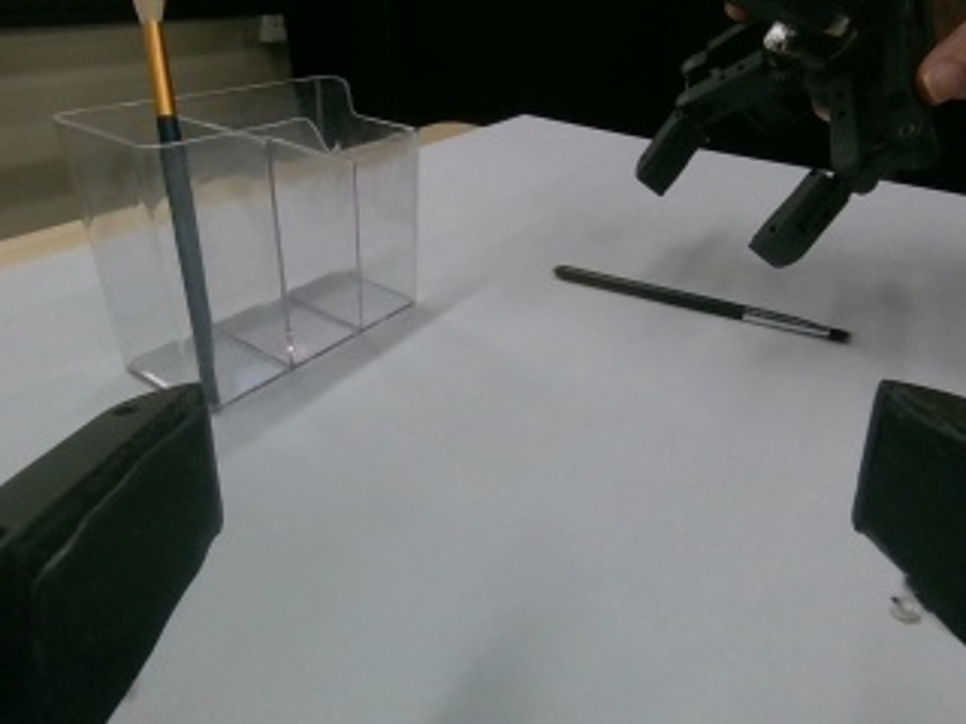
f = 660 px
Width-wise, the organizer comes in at 13.0 centimetres.
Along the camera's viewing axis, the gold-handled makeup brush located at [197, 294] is 22.4 centimetres out.
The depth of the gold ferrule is 24.1 centimetres.
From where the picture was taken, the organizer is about 23.6 centimetres away.
